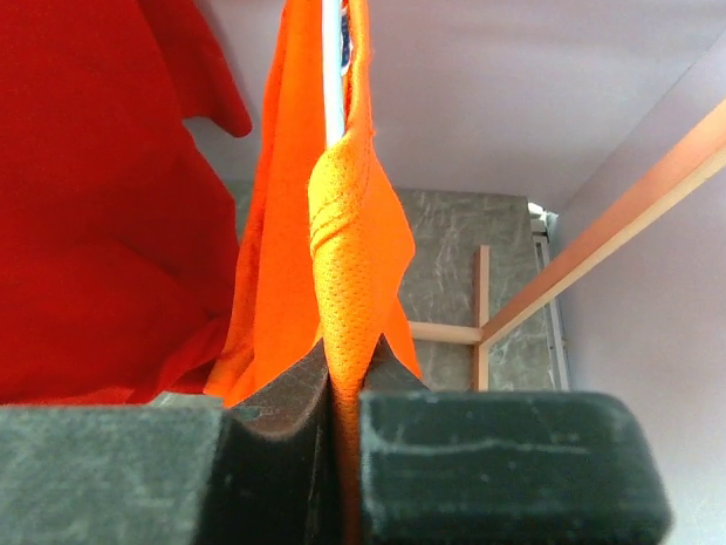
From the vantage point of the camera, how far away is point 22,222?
30.7 centimetres

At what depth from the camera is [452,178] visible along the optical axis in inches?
26.35

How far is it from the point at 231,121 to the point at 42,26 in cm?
25.4

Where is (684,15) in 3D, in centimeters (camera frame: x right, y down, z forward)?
(28.7, -22.9, 40.0)

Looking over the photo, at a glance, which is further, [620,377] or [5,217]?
[620,377]

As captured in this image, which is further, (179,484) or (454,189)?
(454,189)

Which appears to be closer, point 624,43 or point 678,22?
point 678,22

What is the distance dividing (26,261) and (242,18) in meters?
0.286

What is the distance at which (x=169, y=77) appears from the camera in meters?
0.390

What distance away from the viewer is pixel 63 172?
0.320 meters

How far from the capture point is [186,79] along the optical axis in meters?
0.431

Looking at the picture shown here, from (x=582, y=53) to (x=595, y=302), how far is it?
0.962 feet

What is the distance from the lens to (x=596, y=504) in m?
0.035

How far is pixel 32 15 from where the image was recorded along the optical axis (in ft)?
0.848

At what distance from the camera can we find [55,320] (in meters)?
0.370

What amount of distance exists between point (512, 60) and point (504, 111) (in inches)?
3.02

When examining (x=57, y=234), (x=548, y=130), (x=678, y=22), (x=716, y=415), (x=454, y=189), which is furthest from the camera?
(x=454, y=189)

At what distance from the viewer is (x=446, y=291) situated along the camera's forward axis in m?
0.641

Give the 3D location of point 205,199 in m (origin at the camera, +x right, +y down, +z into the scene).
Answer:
(-0.176, -0.081, 0.518)

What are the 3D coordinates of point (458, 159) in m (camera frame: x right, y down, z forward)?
(0.131, -0.154, 0.629)

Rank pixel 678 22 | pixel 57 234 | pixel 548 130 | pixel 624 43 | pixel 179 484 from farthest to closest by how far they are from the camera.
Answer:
pixel 548 130 → pixel 624 43 → pixel 678 22 → pixel 57 234 → pixel 179 484

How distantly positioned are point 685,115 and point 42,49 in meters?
0.542

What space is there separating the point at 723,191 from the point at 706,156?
0.639ft
